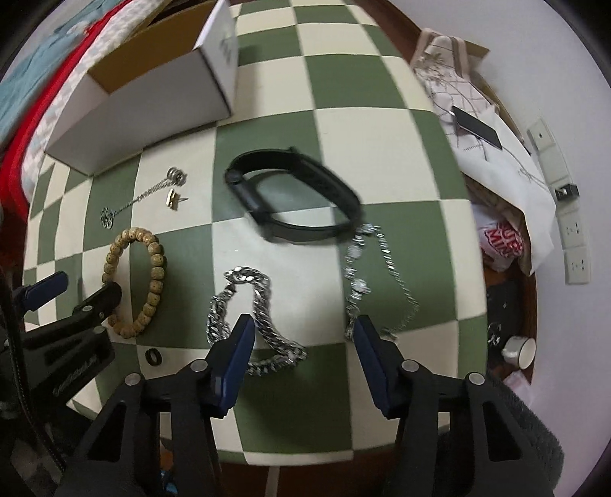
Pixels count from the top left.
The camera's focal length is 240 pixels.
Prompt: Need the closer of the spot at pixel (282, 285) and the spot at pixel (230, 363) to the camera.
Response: Between the spot at pixel (282, 285) and the spot at pixel (230, 363), the one that comes first in depth is the spot at pixel (230, 363).

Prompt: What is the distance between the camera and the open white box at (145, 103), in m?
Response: The distance between the lens and the open white box at (145, 103) is 0.109 m.

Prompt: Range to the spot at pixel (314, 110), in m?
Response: The z-distance from the camera to the spot at pixel (314, 110) is 0.149 m.

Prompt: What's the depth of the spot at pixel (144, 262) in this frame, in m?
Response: The distance from the camera to the spot at pixel (144, 262) is 0.143 m.

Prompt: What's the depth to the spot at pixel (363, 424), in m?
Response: The photo places the spot at pixel (363, 424) at a depth of 0.122 m.

